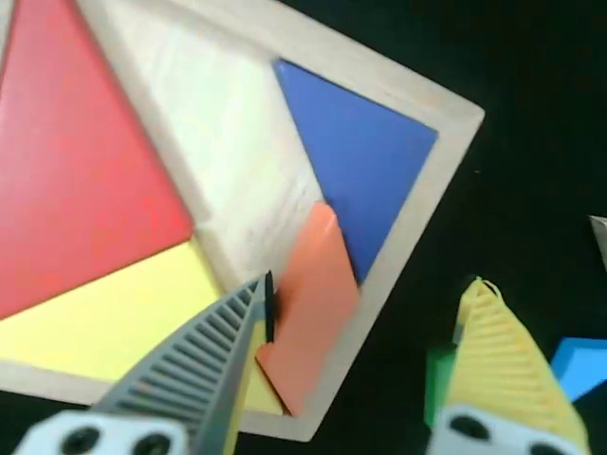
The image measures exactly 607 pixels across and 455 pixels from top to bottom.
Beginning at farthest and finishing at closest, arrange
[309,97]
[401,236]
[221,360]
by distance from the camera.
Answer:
1. [401,236]
2. [309,97]
3. [221,360]

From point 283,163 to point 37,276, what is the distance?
0.074 m

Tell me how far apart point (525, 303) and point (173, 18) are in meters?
0.150

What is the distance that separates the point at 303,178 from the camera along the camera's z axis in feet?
0.415

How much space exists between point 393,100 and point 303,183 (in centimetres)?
3.5

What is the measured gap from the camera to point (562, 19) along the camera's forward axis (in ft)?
0.422

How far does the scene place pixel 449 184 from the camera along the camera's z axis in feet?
0.450

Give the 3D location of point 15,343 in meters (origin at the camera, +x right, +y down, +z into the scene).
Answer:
(-0.081, 0.033, 0.121)

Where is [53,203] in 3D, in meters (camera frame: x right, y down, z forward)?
(-0.065, -0.006, 0.112)

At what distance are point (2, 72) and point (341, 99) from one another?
0.084 metres

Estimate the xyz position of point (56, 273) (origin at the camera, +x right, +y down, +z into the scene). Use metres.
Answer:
(-0.067, 0.012, 0.117)

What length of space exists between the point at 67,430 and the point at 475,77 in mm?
132

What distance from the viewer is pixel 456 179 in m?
0.137

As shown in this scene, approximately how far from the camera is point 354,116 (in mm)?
123

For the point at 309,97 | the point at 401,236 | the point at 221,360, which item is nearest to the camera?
the point at 221,360

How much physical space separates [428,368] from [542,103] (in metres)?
0.099

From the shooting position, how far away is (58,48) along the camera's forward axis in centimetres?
10.1

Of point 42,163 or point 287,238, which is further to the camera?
point 287,238

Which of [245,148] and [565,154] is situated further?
[565,154]

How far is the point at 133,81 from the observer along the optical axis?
0.109 m

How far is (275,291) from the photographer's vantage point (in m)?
0.136

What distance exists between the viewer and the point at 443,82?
4.97 inches

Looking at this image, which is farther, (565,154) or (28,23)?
(565,154)
